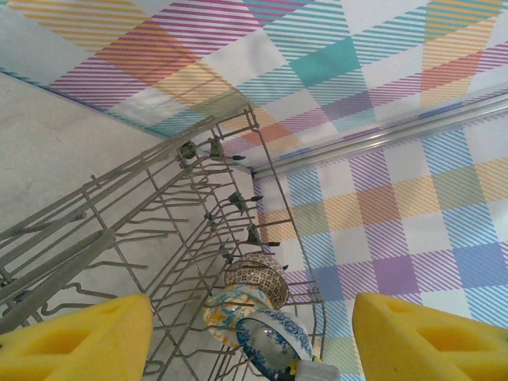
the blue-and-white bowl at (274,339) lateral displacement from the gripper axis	right by 0.030 m
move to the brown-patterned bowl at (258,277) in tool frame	right by 0.015 m, then down by 0.280 m, then forward by 0.332 m
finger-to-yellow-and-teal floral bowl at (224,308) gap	0.388 m
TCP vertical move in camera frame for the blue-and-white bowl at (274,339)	down
